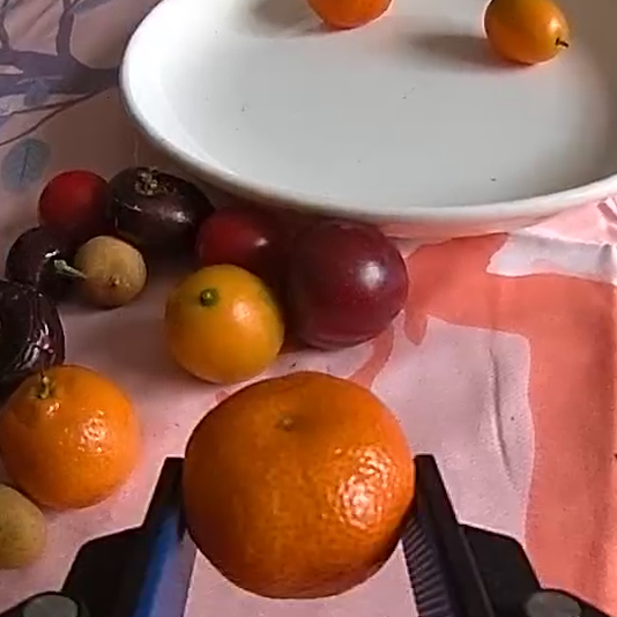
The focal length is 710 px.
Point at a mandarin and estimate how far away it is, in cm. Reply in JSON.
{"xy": [300, 483], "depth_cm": 10.3}
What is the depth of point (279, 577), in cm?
10.2
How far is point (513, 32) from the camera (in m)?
0.302
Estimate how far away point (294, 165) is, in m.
0.279
